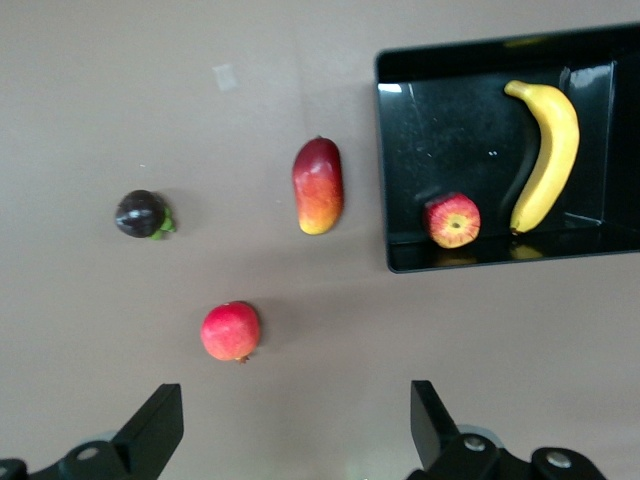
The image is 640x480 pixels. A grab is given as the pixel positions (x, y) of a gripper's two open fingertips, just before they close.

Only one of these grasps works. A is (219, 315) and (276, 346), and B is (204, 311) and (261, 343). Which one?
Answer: B

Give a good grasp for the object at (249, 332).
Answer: [[202, 315], [260, 344]]

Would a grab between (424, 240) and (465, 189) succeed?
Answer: No

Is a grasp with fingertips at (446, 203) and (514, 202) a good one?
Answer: No

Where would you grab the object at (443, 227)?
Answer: [[414, 220], [482, 216]]

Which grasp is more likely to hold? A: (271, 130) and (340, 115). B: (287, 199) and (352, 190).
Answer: B

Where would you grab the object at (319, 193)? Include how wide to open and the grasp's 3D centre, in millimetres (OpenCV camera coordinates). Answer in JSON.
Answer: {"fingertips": [[287, 190], [351, 183]], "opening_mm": 82, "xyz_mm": [-5, -73, 498]}

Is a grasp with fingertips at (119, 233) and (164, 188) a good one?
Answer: Yes

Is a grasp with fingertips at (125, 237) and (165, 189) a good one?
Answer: Yes

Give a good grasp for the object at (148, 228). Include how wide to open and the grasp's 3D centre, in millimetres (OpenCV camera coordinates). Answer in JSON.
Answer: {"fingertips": [[131, 183], [158, 244]], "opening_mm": 86, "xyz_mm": [-236, -40, 511]}

